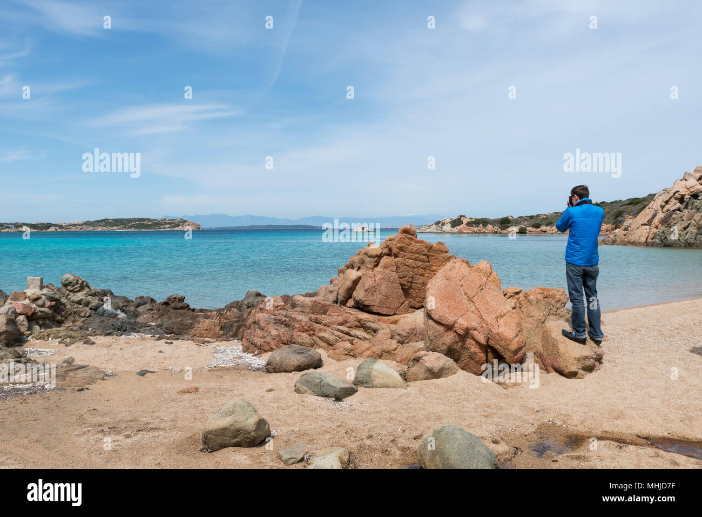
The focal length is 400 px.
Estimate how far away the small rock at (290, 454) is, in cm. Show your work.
Opposite edges: (277, 453), (305, 453)
True span: about 33.6 cm
Span in the image = 305 - 277 = 28 px
Depth = focal length * true span / span in the image = 400 * 33.6 / 28 = 480.0 cm
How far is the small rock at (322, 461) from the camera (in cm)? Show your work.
Opposite edges: (307, 467), (342, 467)
True span: about 40.1 cm
Span in the image = 342 - 307 = 35 px
Depth = focal length * true span / span in the image = 400 * 40.1 / 35 = 458.3 cm
